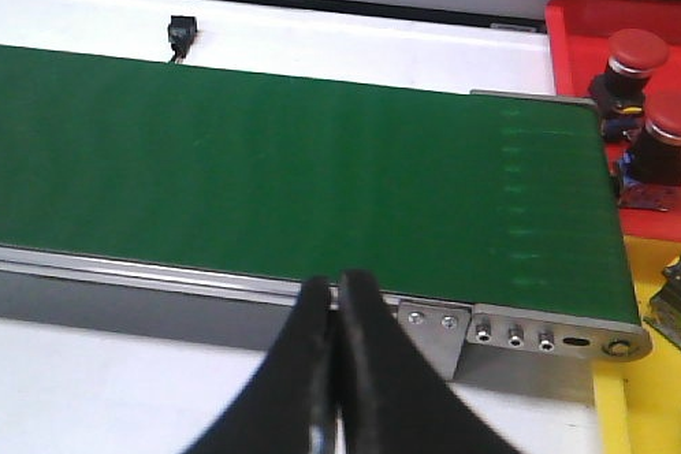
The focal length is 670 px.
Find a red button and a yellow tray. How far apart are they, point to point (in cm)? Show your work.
Red button: at (633, 47), depth: about 43.3 cm
Yellow tray: at (643, 395), depth: about 35.1 cm
Offset in the image plane: about 19.5 cm
Depth offset = 43.3 - 35.1 = 8.2 cm
Distance = sqrt(offset in the image plane^2 + depth offset^2) = sqrt(19.5^2 + 8.2^2) = 21.2 cm
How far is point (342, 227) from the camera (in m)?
0.339
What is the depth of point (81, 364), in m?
0.362
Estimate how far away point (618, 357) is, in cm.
31.2
